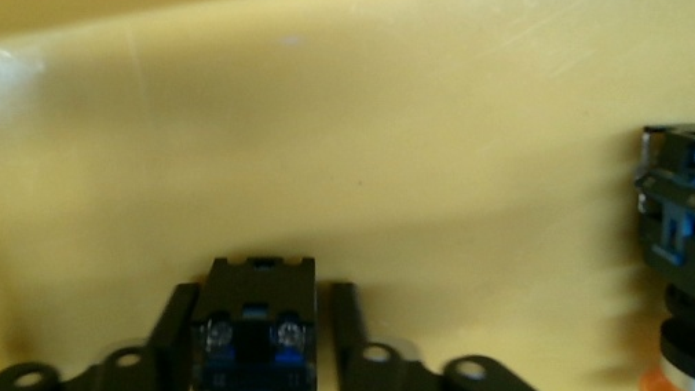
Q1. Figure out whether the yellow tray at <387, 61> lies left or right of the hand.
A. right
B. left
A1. A

